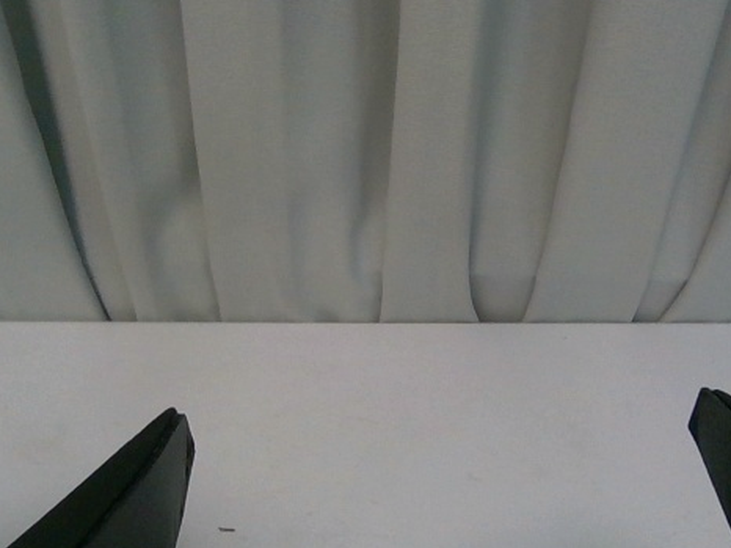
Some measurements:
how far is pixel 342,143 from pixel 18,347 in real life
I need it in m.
0.341
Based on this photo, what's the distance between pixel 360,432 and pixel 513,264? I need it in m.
0.193
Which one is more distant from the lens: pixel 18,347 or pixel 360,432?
pixel 18,347
